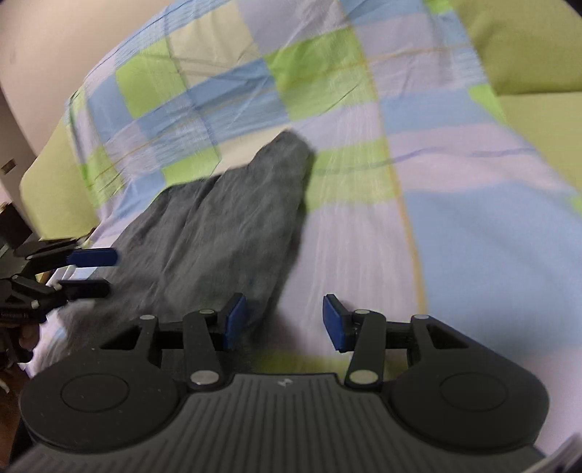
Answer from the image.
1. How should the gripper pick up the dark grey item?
Pinch a loose fold and lift gently.
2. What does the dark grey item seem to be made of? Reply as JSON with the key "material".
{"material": "fabric"}
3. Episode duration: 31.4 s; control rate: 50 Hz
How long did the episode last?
31.4 s
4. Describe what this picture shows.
A black robot gripper is in front of a crumpled dark grey cloth lying on a pastel checked cover over yellow-green upholstered furniture, with another robot arm at the left.
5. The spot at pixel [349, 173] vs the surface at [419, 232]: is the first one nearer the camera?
No
